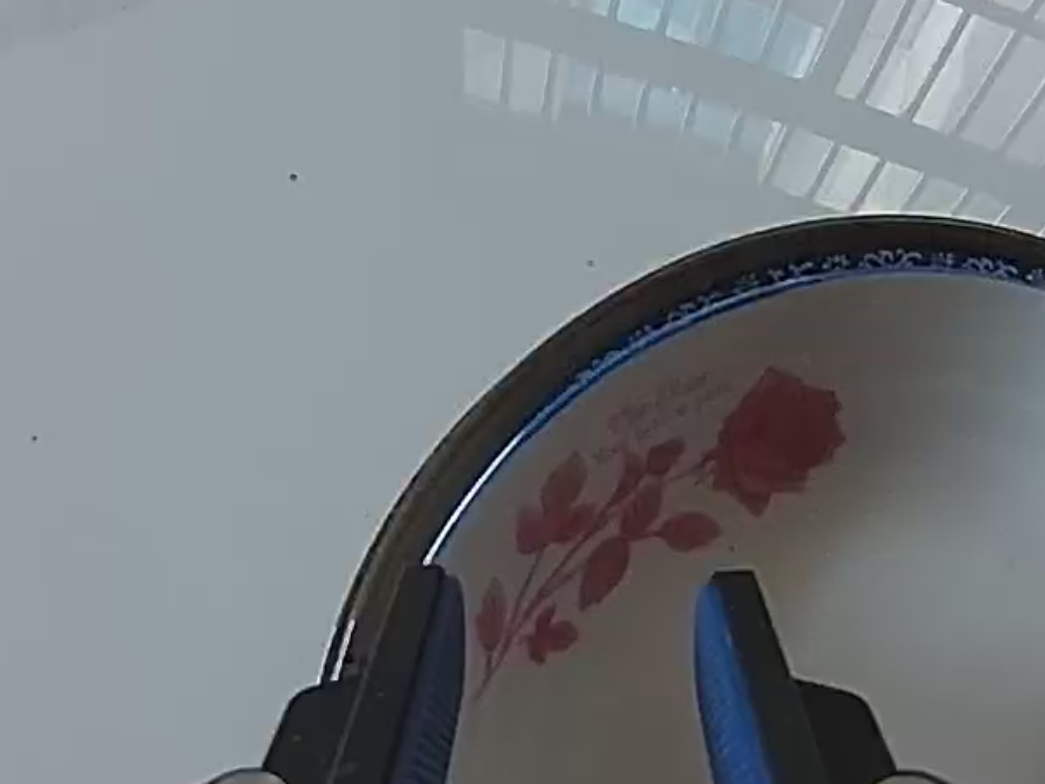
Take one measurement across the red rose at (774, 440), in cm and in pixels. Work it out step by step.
Actual size ≈ 2.2 cm
Opposite edges: (727, 495), (820, 388)
Size in the image = √((820 − 727)² + (495 − 388)²) = 142 px
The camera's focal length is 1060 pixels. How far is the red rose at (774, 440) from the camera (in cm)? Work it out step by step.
Distance = focal length × actual size ÷ size in the image = 1060 × 2.2 ÷ 142 = 16.4 cm
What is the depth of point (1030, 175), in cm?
23.1
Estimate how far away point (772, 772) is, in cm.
8.3
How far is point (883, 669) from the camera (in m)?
0.161
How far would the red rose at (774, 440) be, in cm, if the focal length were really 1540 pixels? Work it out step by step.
Distance = focal length × actual size ÷ size in the image = 1540 × 2.2 ÷ 142 = 23.9 cm
